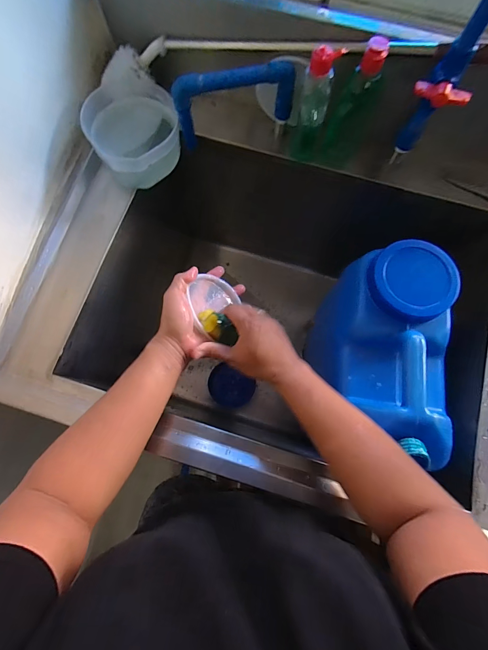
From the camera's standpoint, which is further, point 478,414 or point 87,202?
point 87,202

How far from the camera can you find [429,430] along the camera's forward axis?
1.291ft

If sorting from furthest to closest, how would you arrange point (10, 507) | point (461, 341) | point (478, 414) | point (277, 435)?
1. point (277, 435)
2. point (461, 341)
3. point (478, 414)
4. point (10, 507)

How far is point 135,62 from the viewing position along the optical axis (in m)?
0.491

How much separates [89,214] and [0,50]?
0.211 metres

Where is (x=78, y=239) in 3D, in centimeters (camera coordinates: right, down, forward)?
(-26.8, -13.7, 50.0)

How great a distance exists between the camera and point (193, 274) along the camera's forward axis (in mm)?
432

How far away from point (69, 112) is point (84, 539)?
1.948 feet

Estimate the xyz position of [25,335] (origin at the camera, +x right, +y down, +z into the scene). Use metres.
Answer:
(-0.325, 0.017, 0.459)

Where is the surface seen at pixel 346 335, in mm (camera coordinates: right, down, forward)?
(164, 18, 493)

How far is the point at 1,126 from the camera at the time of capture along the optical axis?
16.21 inches

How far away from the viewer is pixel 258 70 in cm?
43.2

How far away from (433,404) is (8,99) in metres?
0.734

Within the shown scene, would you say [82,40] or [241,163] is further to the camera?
[241,163]

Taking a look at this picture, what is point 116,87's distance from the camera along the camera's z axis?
1.601 ft

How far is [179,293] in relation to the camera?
1.358 ft

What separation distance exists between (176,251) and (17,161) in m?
0.448

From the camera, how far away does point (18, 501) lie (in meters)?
0.274

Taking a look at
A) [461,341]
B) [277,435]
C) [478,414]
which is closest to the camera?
[478,414]

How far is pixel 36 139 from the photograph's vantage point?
456mm

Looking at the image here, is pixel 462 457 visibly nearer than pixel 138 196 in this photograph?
Yes

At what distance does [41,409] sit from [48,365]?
6.1 centimetres

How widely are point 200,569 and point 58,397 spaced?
1.062 feet
